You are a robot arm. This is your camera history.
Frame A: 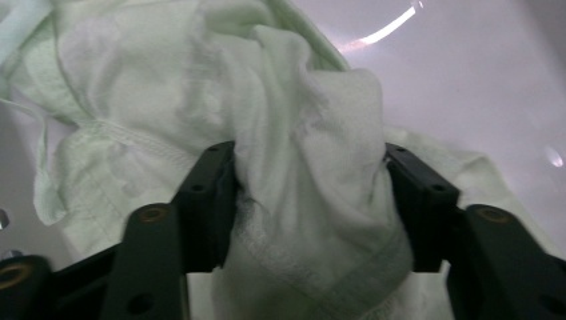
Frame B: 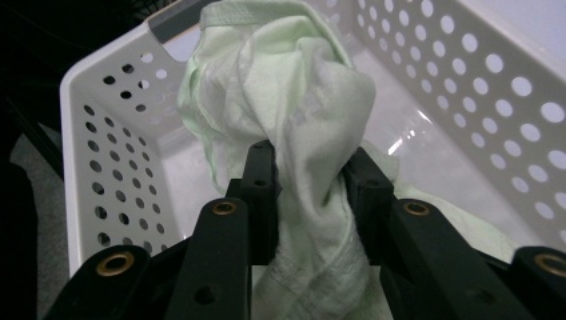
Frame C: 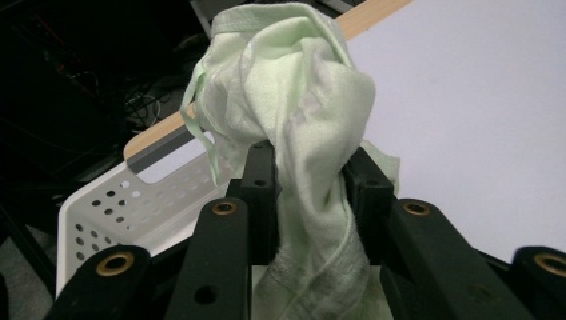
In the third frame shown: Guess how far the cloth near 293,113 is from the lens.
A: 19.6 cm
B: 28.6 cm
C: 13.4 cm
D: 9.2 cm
D
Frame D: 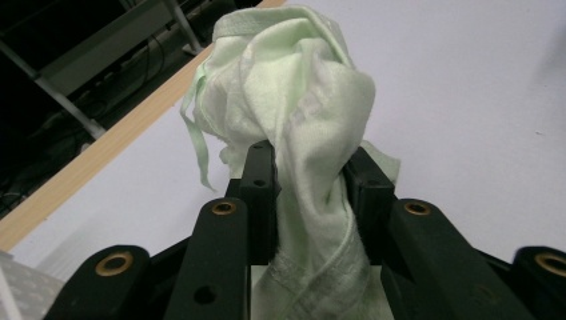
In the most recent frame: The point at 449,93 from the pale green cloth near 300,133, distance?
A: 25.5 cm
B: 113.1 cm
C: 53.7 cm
A
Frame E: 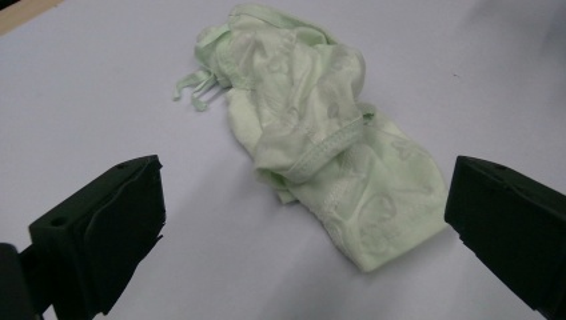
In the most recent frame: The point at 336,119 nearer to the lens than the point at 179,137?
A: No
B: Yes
B
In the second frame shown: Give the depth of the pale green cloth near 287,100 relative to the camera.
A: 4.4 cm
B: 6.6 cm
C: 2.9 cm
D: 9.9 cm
D
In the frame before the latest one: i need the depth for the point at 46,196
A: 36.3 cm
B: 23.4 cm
A
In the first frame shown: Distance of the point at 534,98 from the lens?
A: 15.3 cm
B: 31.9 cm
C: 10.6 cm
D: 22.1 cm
C
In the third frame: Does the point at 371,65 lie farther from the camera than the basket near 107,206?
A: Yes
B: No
A
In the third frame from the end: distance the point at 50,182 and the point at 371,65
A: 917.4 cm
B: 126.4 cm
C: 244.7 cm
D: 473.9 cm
B
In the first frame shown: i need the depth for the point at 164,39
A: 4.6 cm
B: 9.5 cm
B
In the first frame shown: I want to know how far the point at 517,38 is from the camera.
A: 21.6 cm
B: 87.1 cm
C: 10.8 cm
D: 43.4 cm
C
